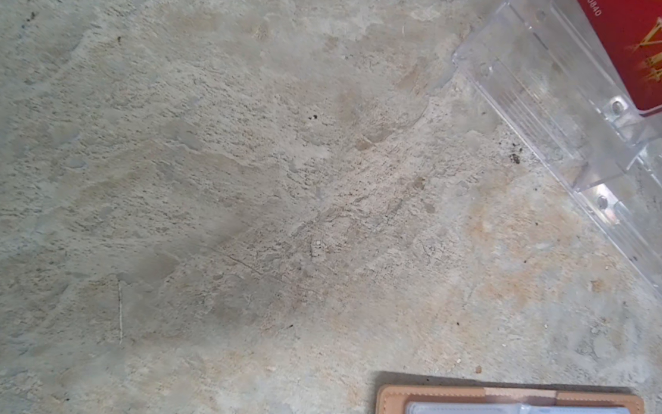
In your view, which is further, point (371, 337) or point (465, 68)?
point (465, 68)

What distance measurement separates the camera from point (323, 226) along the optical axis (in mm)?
193

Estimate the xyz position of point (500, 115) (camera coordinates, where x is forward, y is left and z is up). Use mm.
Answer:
(224, -94, 46)

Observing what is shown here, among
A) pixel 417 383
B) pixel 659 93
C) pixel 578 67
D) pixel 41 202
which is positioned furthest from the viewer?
pixel 578 67

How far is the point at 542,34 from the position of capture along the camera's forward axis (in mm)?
236

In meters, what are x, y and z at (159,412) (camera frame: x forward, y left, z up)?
(0.166, 0.072, -0.082)

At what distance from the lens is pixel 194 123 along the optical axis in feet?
0.609

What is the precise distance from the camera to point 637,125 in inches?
9.65

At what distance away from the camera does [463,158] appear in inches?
8.46

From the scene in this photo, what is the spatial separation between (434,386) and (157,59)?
0.195 m

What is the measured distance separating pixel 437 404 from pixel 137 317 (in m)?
0.140

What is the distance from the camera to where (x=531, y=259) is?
0.216m

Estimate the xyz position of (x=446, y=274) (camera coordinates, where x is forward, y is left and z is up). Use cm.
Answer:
(20.4, -6.0, -3.4)

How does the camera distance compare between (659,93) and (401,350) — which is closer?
(401,350)

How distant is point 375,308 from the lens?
0.193 meters

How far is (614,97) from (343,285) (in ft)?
0.658

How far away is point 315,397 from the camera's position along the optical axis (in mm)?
181

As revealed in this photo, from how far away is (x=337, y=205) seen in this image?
0.196 m

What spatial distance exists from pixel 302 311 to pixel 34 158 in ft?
0.420

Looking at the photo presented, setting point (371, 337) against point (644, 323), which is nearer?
point (371, 337)

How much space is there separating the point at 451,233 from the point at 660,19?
0.471 feet

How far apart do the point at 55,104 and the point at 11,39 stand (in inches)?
1.19

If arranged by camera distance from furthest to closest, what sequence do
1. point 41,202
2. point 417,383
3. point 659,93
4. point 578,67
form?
point 578,67, point 659,93, point 417,383, point 41,202
